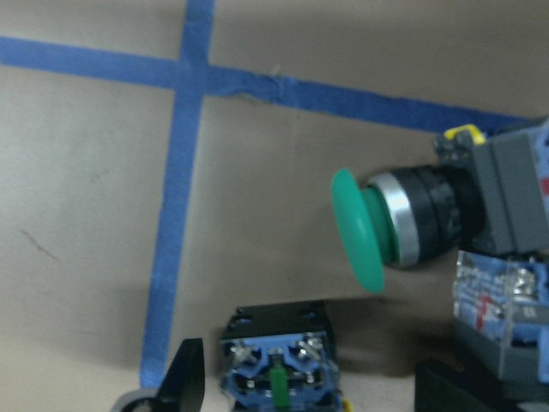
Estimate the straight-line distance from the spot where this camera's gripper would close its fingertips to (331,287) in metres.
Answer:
0.033

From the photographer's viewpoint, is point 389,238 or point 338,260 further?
point 338,260

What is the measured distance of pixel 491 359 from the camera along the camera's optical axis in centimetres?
11.3

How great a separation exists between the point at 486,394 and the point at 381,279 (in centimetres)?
3.9

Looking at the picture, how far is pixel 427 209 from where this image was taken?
0.109m

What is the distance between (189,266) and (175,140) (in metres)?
0.047

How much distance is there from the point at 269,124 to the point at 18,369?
0.139 metres

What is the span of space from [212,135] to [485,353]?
0.366ft

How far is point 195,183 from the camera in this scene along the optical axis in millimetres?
145

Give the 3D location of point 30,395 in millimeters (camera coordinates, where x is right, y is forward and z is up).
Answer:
(-99, 159, -76)

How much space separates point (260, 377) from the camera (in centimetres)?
11.5

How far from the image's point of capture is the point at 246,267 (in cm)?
14.7

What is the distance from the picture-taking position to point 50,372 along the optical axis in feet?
0.517

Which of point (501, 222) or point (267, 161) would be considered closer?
point (501, 222)

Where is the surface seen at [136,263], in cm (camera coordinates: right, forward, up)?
(-5.3, 15.0, -2.1)

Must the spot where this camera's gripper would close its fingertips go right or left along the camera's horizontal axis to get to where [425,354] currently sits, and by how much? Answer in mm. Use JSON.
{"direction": "right", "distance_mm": 42}

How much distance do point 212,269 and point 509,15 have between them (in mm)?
134

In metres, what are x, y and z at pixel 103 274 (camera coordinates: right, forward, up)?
(-0.066, 0.152, -0.025)

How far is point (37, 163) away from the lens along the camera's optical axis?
14.9cm

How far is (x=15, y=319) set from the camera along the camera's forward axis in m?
0.156

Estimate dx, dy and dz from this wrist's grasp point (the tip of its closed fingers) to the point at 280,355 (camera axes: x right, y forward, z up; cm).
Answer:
(-1.1, -4.4, 1.4)

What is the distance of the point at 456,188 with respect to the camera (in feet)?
0.366

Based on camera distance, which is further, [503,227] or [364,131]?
[364,131]

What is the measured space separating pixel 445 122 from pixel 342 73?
0.039 m
